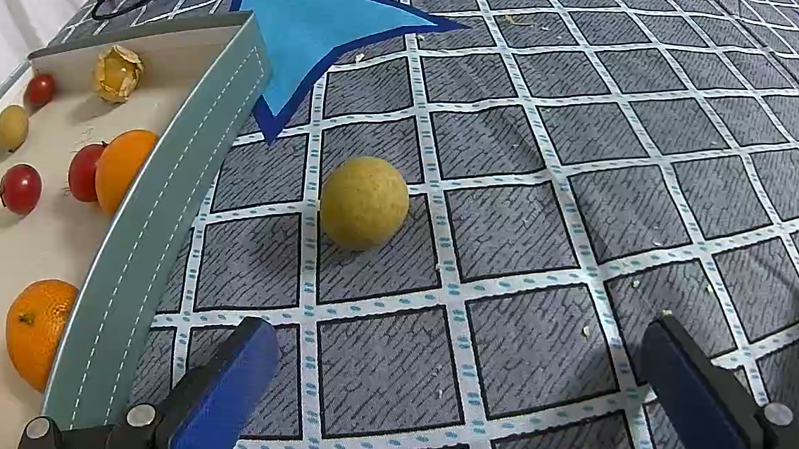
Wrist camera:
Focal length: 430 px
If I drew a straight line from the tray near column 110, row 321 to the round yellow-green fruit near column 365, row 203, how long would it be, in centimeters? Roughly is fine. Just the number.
8

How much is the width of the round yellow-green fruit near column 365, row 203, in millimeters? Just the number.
25

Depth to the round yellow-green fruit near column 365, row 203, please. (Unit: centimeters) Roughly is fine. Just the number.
12

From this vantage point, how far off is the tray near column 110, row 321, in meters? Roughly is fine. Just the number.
0.09

